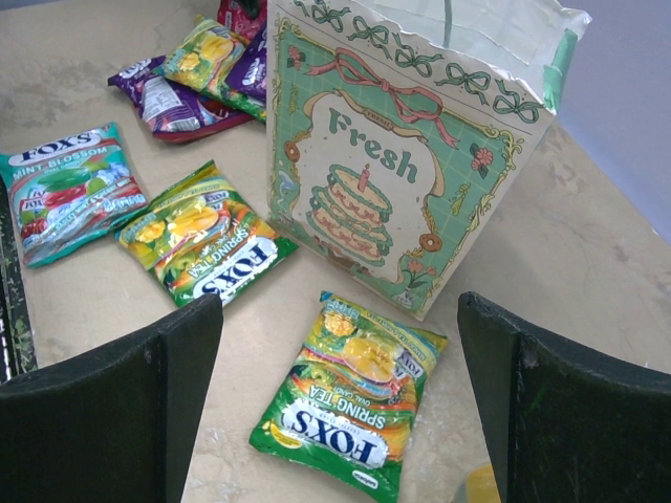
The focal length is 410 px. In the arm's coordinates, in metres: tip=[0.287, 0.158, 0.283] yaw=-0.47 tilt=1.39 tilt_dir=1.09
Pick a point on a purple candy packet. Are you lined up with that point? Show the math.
Purple candy packet: at (175, 112)
Where the gripper would land if lowered straight down: (318, 406)
Gap right in the image ≈ -0.184 m
Gap up in the image ≈ 0.335 m
Image right, in the arm's axes = (cos(yaw), sin(yaw)) = (cos(-0.47), sin(-0.47)) = (0.892, -0.453)
Image up, in the arm's axes = (-sin(yaw), cos(yaw)) = (0.453, 0.892)
Move = gap right × image right + gap up × image up = -0.184 × (0.892, -0.453) + 0.335 × (0.453, 0.892) = (-0.012, 0.382) m
Goal = tip + move = (0.287, 0.158) + (-0.012, 0.382) = (0.275, 0.540) m
Length of the move = √((-0.012)² + 0.382²) = 0.382 m
Lined up (within 0.02 m)? 0.382 ≥ 0.02, so no
